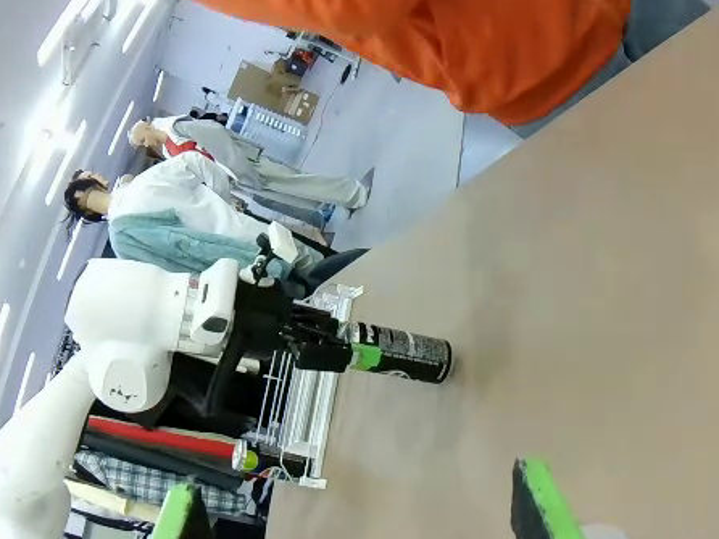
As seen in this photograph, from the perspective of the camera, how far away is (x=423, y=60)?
72.3cm

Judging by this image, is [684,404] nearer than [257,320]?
Yes

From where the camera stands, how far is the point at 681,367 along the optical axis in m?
0.413

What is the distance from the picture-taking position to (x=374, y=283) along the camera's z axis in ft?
3.389

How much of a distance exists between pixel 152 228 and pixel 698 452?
1533 mm

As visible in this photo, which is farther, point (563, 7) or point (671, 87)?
point (563, 7)

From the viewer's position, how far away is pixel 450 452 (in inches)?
25.91

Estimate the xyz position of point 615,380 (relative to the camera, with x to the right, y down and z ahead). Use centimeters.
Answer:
(22.4, 9.7, 47.4)

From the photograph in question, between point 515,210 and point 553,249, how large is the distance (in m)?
0.106

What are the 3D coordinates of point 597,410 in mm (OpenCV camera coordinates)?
(211, 125, 480)

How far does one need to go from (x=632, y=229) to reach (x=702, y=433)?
0.211 m

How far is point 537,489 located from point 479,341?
57.9 cm

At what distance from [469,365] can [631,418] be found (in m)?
0.263

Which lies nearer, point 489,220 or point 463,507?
point 463,507

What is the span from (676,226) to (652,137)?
11.0cm

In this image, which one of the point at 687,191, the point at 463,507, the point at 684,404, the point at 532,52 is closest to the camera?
the point at 684,404

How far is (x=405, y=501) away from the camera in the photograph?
2.317ft

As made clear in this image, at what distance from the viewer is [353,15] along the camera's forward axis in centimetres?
60.2

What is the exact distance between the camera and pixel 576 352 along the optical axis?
1.741 feet

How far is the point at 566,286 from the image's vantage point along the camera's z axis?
576 mm

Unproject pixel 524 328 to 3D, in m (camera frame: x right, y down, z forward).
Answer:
(0.180, 0.064, 0.616)

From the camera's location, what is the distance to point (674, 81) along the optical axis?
509mm

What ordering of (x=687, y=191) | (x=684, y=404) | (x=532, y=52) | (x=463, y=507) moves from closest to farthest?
1. (x=684, y=404)
2. (x=687, y=191)
3. (x=463, y=507)
4. (x=532, y=52)
